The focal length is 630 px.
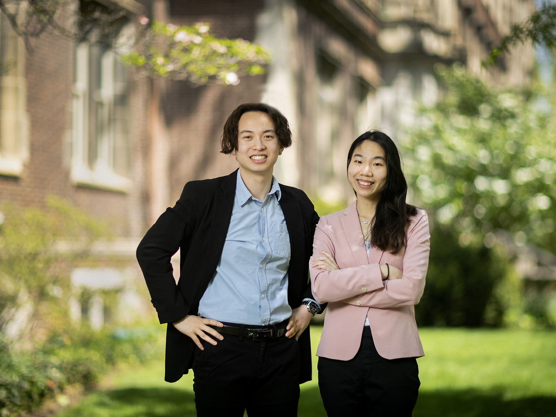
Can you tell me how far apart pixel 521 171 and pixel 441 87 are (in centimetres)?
657

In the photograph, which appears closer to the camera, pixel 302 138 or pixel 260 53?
pixel 260 53

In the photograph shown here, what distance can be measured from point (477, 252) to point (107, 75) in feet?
26.2

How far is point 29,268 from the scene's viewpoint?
680 centimetres

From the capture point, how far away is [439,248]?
13.0 metres

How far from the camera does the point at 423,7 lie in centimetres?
1776

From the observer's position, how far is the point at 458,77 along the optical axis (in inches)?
615

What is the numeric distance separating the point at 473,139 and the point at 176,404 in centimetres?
1025

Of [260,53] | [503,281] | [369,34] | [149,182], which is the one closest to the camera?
[260,53]

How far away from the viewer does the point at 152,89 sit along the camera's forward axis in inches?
434

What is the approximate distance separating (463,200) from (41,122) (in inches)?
363

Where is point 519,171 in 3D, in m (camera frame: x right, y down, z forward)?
(5.12, -0.78, 13.33)

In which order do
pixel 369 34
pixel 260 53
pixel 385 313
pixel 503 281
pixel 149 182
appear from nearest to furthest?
pixel 385 313 < pixel 260 53 < pixel 149 182 < pixel 503 281 < pixel 369 34

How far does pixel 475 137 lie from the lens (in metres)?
14.2

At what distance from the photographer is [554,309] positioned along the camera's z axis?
13533mm

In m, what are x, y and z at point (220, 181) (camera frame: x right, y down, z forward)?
(-0.27, -0.13, 2.99)

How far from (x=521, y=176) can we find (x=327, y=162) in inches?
172

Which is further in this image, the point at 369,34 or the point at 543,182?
the point at 369,34

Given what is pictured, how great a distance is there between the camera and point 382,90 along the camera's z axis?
18203 millimetres

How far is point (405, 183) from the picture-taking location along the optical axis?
9.85 ft

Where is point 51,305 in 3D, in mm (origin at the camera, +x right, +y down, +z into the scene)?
(-2560, 1096, 7172)

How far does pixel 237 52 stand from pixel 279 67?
5.88 metres

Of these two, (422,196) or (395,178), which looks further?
(422,196)
